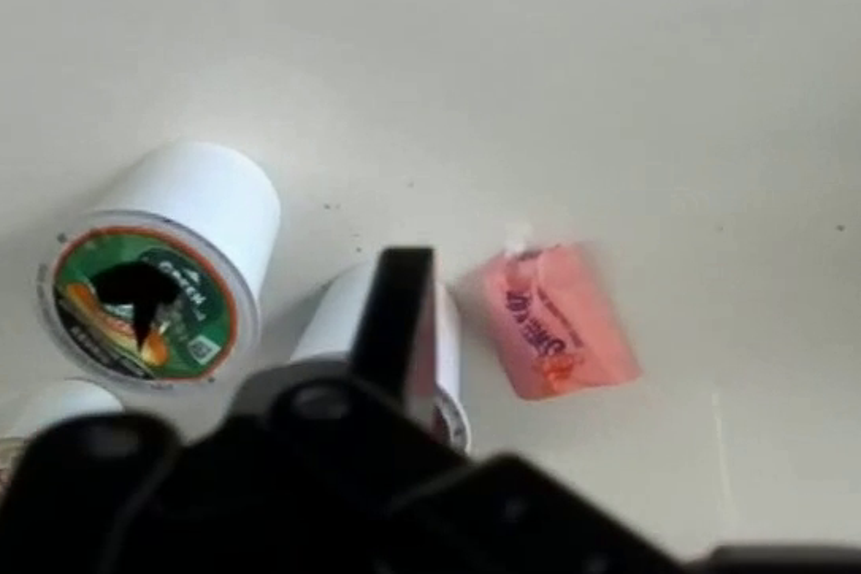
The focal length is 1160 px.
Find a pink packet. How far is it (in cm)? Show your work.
Position in the image: (557, 322)
Edge pixels: (497, 347), (607, 299)
Apparent size = √((607 − 497)² + (347 − 299)²) = 120 px
True size ≈ 3.1 cm
Depth = focal length × true size ÷ apparent size = 1160 × 3.1 ÷ 120 = 30.0 cm
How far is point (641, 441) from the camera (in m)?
0.32
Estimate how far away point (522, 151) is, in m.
0.28
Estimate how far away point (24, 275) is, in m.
0.31
